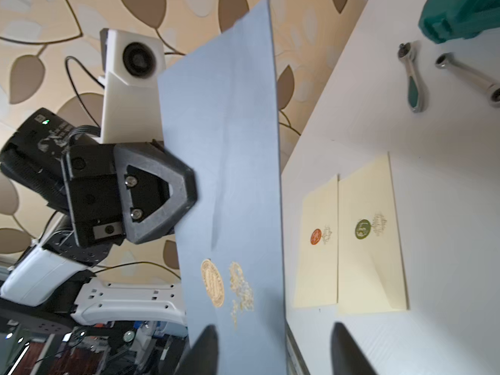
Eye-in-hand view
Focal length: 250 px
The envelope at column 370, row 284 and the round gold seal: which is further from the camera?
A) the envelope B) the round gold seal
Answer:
A
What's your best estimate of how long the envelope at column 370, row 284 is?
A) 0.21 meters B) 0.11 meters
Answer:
A
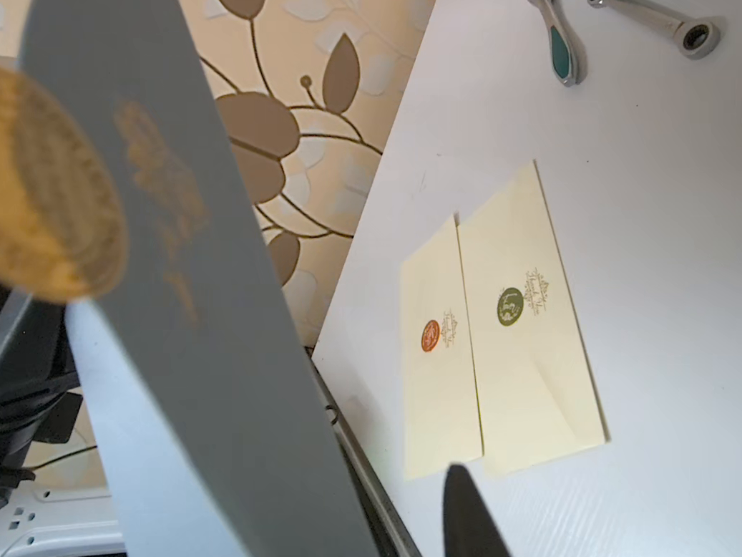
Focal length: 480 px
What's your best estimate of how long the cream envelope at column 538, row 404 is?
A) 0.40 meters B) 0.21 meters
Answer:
B
